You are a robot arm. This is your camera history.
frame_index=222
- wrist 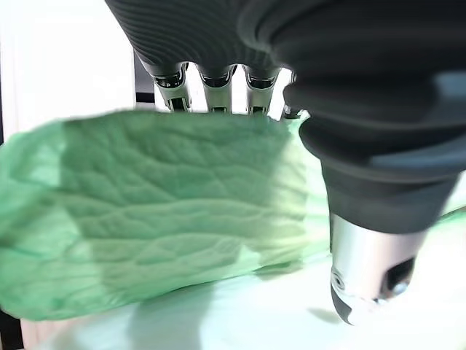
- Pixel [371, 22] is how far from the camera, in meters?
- Along the camera's viewing axis, pixel [371, 22] is 0.036 meters out.
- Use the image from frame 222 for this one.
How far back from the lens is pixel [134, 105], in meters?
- Pixel [134, 105] has a depth from the camera of 0.128 meters.
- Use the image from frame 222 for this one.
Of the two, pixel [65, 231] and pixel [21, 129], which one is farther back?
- Between pixel [21, 129] and pixel [65, 231], the one that lies farther from the camera is pixel [21, 129].
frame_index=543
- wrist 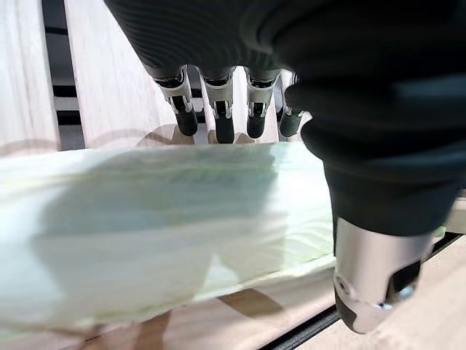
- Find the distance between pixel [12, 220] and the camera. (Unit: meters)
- Pixel [12, 220] has a depth from the camera of 0.099 meters.
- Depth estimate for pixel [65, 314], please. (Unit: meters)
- The estimated depth of pixel [65, 314] from the camera is 0.091 meters.
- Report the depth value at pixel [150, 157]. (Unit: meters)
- The z-distance from the camera to pixel [150, 157] is 0.126 meters.
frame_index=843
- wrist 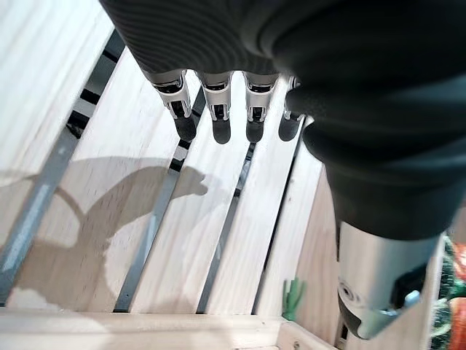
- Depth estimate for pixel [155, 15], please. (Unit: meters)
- The depth of pixel [155, 15] is 0.059 meters.
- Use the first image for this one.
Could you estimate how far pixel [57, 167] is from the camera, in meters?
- The z-distance from the camera to pixel [57, 167] is 0.085 meters.
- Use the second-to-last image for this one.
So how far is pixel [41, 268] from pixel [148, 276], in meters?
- Pixel [148, 276] lies at a distance from pixel [41, 268] of about 0.040 meters.
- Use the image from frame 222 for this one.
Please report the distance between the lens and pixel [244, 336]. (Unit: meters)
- Measured from the camera, pixel [244, 336] is 0.092 meters away.
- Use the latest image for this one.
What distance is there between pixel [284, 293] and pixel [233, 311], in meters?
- distance from pixel [284, 293] to pixel [233, 311] is roughly 0.077 meters
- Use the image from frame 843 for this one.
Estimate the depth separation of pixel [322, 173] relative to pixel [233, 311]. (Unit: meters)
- With pixel [233, 311] set to zero depth, pixel [322, 173] sits at 0.067 meters.
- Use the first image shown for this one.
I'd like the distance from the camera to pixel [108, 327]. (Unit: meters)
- Measured from the camera, pixel [108, 327] is 0.092 meters away.
